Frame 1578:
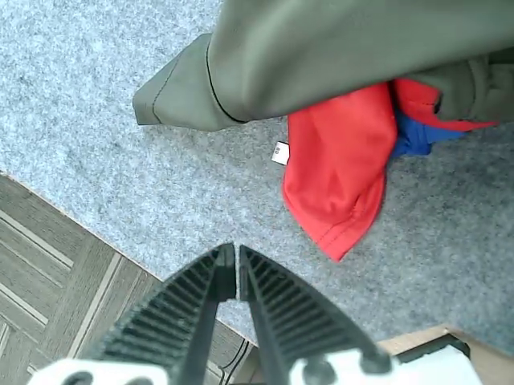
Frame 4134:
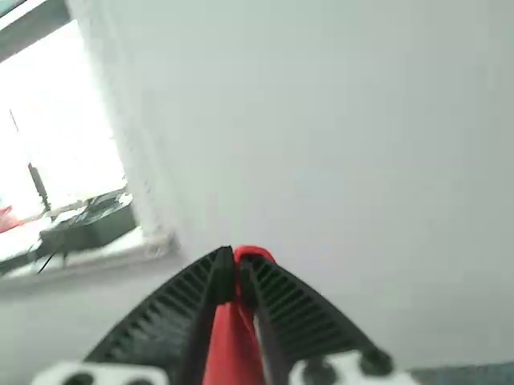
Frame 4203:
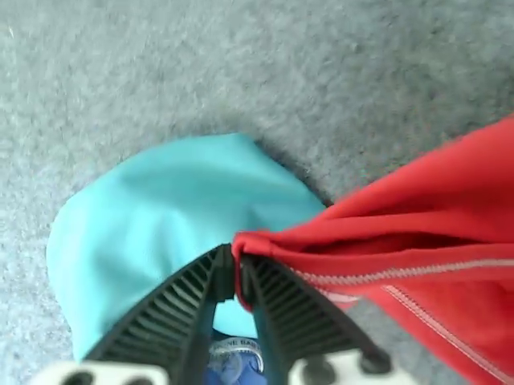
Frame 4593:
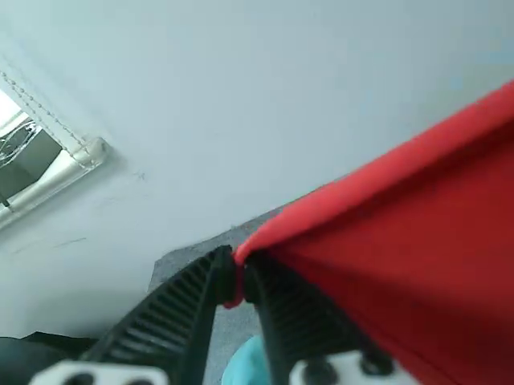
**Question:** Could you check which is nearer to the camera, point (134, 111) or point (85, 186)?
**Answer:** point (134, 111)

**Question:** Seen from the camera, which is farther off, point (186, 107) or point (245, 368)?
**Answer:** point (186, 107)

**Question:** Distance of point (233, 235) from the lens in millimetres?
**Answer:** approx. 655 millimetres

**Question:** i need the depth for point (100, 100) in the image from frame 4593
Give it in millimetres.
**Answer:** approx. 554 millimetres

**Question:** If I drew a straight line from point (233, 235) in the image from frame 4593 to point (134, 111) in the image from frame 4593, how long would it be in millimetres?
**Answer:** approx. 268 millimetres

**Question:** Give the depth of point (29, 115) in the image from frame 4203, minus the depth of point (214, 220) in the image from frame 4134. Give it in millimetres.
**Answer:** -311 millimetres

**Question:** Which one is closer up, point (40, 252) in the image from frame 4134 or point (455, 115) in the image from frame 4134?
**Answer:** point (455, 115) in the image from frame 4134

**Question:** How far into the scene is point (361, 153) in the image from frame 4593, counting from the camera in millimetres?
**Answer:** approx. 584 millimetres

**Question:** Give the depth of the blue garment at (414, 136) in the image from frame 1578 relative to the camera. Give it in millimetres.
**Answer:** approx. 209 millimetres

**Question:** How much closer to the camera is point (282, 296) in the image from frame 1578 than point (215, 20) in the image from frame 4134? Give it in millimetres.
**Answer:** 403 millimetres

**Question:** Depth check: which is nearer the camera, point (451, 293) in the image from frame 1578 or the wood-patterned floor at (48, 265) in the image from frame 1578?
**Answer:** point (451, 293) in the image from frame 1578

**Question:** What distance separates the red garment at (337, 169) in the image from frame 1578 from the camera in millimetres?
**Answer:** approx. 225 millimetres

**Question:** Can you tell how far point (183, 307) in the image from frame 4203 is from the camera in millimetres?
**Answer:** approx. 98 millimetres

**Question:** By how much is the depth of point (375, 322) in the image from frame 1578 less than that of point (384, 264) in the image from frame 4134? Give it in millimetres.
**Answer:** 274 millimetres

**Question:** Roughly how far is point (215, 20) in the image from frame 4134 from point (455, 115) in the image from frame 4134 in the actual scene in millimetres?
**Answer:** approx. 339 millimetres

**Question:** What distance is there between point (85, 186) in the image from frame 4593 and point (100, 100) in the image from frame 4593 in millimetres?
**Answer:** approx. 179 millimetres

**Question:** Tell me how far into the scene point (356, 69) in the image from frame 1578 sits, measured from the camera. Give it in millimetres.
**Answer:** approx. 147 millimetres

